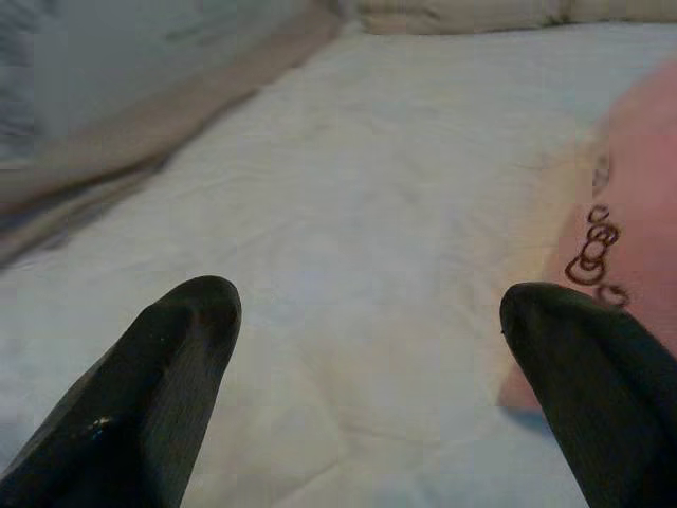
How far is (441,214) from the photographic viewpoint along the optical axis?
0.41 meters

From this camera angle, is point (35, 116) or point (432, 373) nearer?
point (432, 373)

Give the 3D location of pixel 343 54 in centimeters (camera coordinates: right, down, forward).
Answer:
(0.4, -43.3, 94.4)

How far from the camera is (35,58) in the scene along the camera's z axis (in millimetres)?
456

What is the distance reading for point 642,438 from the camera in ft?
0.20

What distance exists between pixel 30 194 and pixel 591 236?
0.52 metres

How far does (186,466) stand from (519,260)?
32.2 cm

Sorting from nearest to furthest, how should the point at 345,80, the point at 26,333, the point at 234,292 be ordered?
the point at 234,292
the point at 26,333
the point at 345,80

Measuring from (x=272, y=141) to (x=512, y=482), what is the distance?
1.620 ft

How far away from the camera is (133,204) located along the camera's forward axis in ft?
1.62

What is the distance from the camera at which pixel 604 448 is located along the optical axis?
0.07 meters

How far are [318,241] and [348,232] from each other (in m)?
0.03

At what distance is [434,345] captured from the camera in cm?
29.1

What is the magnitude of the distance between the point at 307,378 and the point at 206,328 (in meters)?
0.22

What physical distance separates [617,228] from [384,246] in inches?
7.55

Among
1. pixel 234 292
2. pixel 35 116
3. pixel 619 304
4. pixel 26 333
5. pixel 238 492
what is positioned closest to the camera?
pixel 234 292

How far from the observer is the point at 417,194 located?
1.452 ft

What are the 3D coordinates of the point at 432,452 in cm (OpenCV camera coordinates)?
(5.3, 11.8, 25.2)

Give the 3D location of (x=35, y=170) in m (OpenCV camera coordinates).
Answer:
(-0.327, -0.086, 0.458)

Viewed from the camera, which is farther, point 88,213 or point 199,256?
point 88,213

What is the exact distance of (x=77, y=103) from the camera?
1.647 feet

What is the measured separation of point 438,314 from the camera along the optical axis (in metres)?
0.31

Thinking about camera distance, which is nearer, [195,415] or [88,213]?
[195,415]
